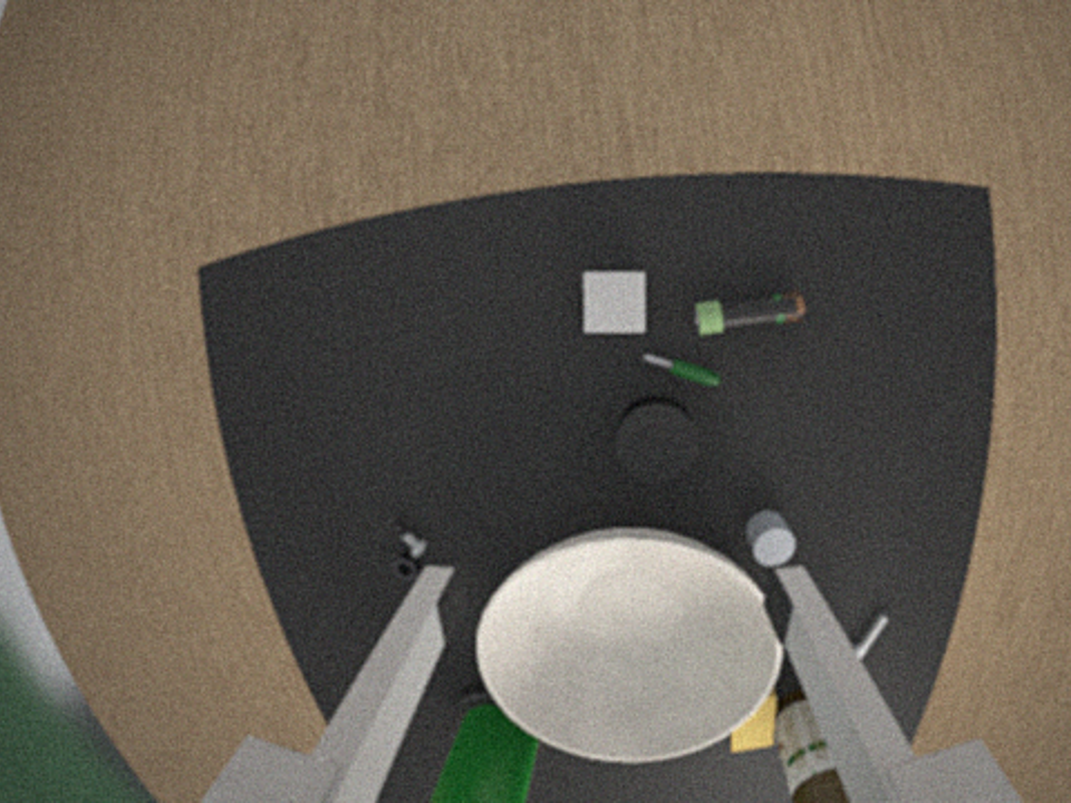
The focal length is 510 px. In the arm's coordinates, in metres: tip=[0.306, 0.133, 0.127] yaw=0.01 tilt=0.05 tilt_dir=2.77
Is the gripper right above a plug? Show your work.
Plug: at (688, 371)
Where the gripper would land: (629, 398)
Offset right in the image ≈ 0.035 m
Offset up in the image ≈ 0.019 m
Image right, in the arm's axes = (cos(yaw), sin(yaw)) = (cos(0.01), sin(0.01)) = (1.000, 0.010)
Image up, in the arm's axes = (-sin(yaw), cos(yaw)) = (-0.010, 1.000)
Move = offset right * image right + offset up * image up = 0.035 * (1.000, 0.010) + 0.019 * (-0.010, 1.000) = (0.035, 0.019) m
Goal = tip + move = (0.306, 0.133) + (0.035, 0.019) = (0.341, 0.152) m
Length of the move = sqrt(0.035^2 + 0.019^2) = 0.040 m
Lined up (within 0.02 m)? 0.040 >= 0.02, so no
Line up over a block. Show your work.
Block: at (614, 302)
Where the gripper would land: (629, 398)
Offset right in the image ≈ -0.008 m
Offset up in the image ≈ 0.060 m
Image right, in the arm's axes = (cos(yaw), sin(yaw)) = (cos(0.01), sin(0.01)) = (1.000, 0.010)
Image up, in the arm's axes = (-sin(yaw), cos(yaw)) = (-0.010, 1.000)
Move = offset right * image right + offset up * image up = -0.008 * (1.000, 0.010) + 0.060 * (-0.010, 1.000) = (-0.009, 0.060) m
Goal = tip + move = (0.306, 0.133) + (-0.009, 0.060) = (0.297, 0.193) m
Length of the move = sqrt((-0.009)^2 + 0.060^2) = 0.061 m
Already lined up (within 0.02 m)? 0.061 >= 0.02, so no
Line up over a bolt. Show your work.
Bolt: at (409, 538)
Where the gripper would land: (629, 398)
Offset right in the image ≈ -0.157 m
Offset up in the image ≈ -0.101 m
Image right, in the arm's axes = (cos(yaw), sin(yaw)) = (cos(0.01), sin(0.01)) = (1.000, 0.010)
Image up, in the arm's axes = (-sin(yaw), cos(yaw)) = (-0.010, 1.000)
Move = offset right * image right + offset up * image up = -0.157 * (1.000, 0.010) + (-0.101) * (-0.010, 1.000) = (-0.156, -0.103) m
Goal = tip + move = (0.306, 0.133) + (-0.156, -0.103) = (0.150, 0.030) m
Length of the move = sqrt((-0.156)^2 + (-0.103)^2) = 0.187 m
Already lined up (within 0.02 m)? 0.187 >= 0.02, so no
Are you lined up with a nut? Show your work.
Nut: at (402, 569)
Where the gripper would land: (629, 398)
Offset right in the image ≈ -0.170 m
Offset up in the image ≈ -0.133 m
Image right, in the arm's axes = (cos(yaw), sin(yaw)) = (cos(0.01), sin(0.01)) = (1.000, 0.010)
Image up, in the arm's axes = (-sin(yaw), cos(yaw)) = (-0.010, 1.000)
Move = offset right * image right + offset up * image up = -0.170 * (1.000, 0.010) + (-0.133) * (-0.010, 1.000) = (-0.169, -0.135) m
Goal = tip + move = (0.306, 0.133) + (-0.169, -0.135) = (0.137, -0.002) m
Length of the move = sqrt((-0.169)^2 + (-0.135)^2) = 0.216 m
Lined up (within 0.02 m)? 0.216 >= 0.02, so no
